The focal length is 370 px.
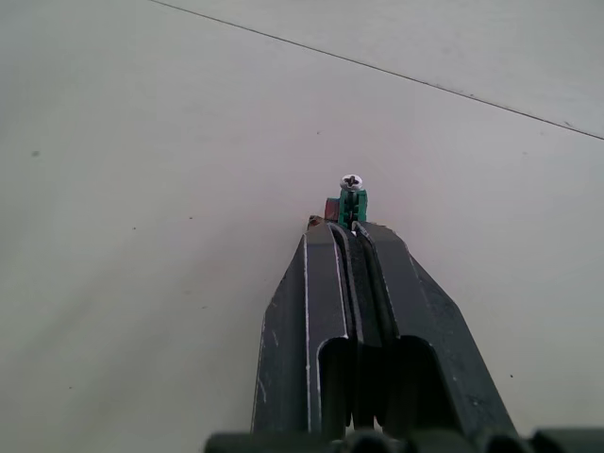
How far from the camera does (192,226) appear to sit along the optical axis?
13.2cm

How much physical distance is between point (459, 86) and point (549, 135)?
50 mm

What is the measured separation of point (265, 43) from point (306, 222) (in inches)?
5.36

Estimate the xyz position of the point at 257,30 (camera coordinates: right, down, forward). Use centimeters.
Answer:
(-2.6, -11.5, 22.2)

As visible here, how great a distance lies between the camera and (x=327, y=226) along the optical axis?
0.084 metres

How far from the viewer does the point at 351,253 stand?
0.073 metres

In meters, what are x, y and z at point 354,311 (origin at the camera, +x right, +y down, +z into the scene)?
(0.009, 0.015, 0.062)

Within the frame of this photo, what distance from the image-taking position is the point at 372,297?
0.065m

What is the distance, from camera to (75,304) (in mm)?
116

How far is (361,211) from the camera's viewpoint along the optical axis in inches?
4.22

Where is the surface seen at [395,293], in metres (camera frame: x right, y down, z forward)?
(0.016, 0.011, 0.062)

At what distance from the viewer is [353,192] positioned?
0.356 ft

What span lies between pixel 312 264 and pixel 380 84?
0.496 ft

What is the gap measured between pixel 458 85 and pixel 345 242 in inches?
6.26

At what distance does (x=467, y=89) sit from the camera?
19.3 cm

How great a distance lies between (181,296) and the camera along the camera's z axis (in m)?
0.114
